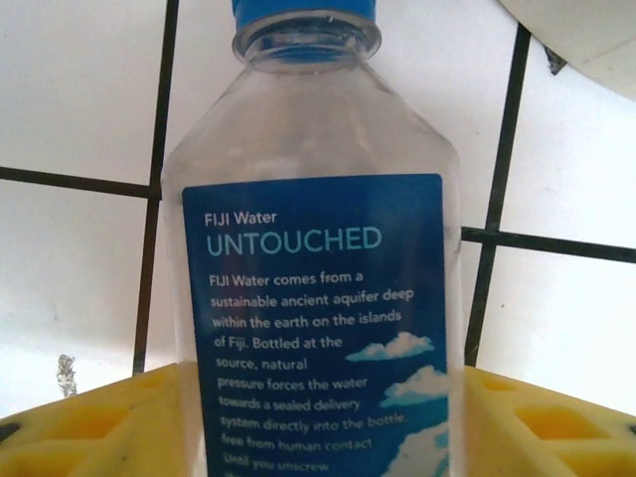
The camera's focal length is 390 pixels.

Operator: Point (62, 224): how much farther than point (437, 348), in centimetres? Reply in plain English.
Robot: From the camera, point (62, 224) is more distant than point (437, 348) by 4.8 cm.
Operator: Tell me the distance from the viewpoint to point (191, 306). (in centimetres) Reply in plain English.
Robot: Point (191, 306) appears at a camera distance of 7.8 cm.
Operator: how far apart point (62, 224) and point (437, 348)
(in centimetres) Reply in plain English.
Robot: The distance separating point (62, 224) and point (437, 348) is roughly 11.8 cm.
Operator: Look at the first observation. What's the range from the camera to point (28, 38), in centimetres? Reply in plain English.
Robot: In camera coordinates, point (28, 38) has a depth of 12.1 cm.
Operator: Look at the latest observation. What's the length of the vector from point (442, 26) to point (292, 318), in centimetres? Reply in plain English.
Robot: Measured in 3D, the distance from point (442, 26) to point (292, 318) is 8.9 cm.
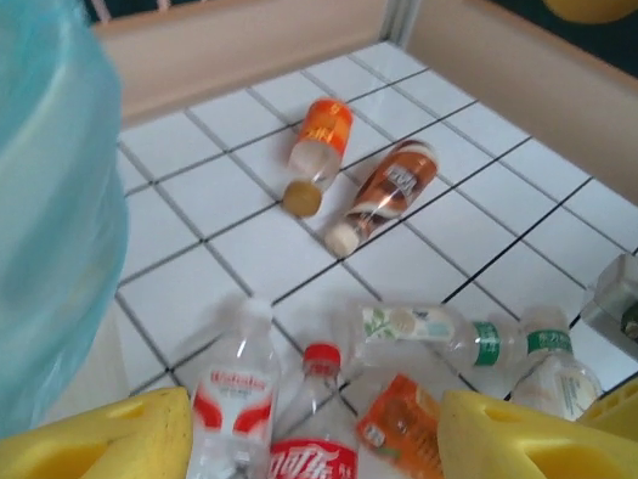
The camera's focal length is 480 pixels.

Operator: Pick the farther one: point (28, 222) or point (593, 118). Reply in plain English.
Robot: As for point (28, 222) and point (593, 118), the farther away is point (593, 118).
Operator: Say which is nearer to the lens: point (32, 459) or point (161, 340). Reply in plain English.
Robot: Looking at point (32, 459) and point (161, 340), what sits nearer the lens is point (32, 459).
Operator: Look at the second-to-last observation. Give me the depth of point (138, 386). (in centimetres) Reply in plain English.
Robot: From where the picture was taken, point (138, 386) is about 7.9 cm away.
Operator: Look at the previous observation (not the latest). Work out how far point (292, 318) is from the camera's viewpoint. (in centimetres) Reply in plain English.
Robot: Along the camera's viewing axis, point (292, 318) is 7.2 cm out.
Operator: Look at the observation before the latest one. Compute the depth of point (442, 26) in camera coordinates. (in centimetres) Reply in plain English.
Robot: Looking through the camera, point (442, 26) is about 10.6 cm away.
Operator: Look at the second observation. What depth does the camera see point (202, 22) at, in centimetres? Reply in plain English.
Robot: The estimated depth of point (202, 22) from the camera is 59.9 cm.
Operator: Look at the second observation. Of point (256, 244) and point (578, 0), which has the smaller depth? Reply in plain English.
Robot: Of point (256, 244) and point (578, 0), the lower depth value goes to point (256, 244).
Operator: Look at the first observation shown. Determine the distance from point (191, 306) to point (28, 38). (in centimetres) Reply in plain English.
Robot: The estimated distance from point (28, 38) to point (191, 306) is 10.9 cm.
